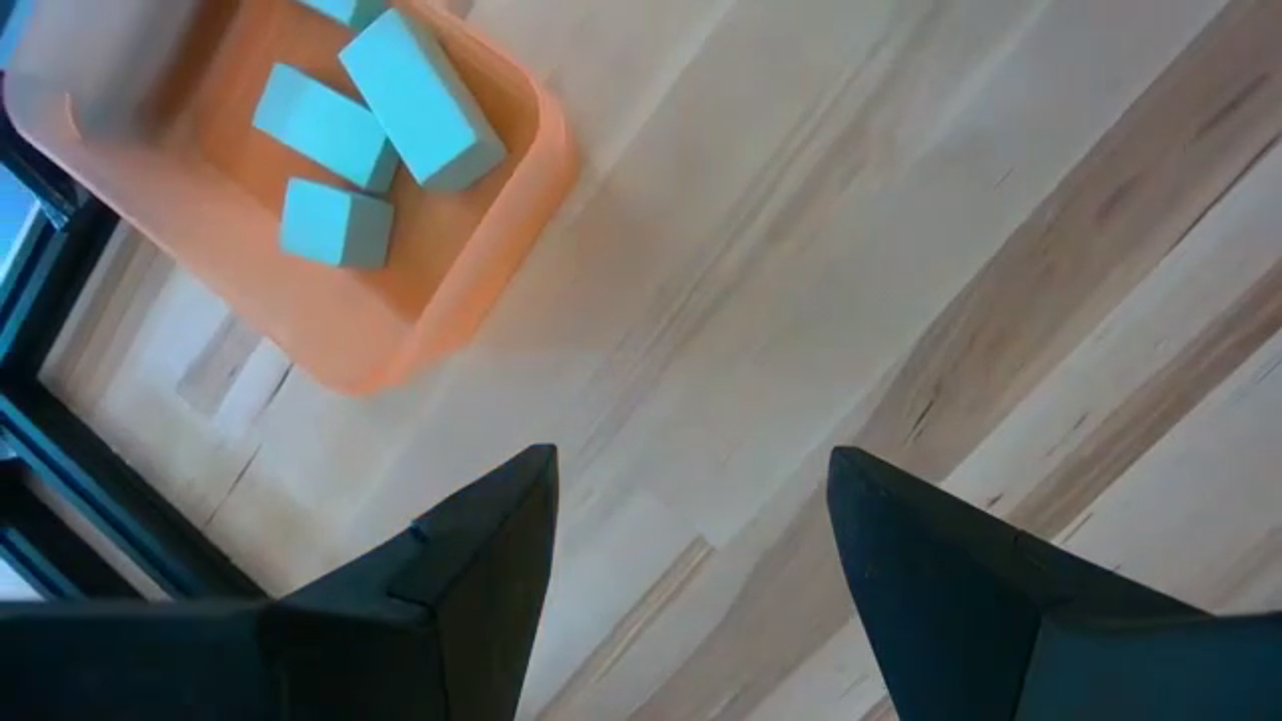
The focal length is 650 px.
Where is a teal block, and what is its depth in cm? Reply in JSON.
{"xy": [393, 59], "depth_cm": 24.1}
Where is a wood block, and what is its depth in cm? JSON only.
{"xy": [335, 223], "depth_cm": 25.5}
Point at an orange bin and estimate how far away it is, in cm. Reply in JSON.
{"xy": [135, 81], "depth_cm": 27.1}
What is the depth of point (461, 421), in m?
0.289
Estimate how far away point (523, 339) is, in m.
0.278
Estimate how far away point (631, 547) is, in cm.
28.0
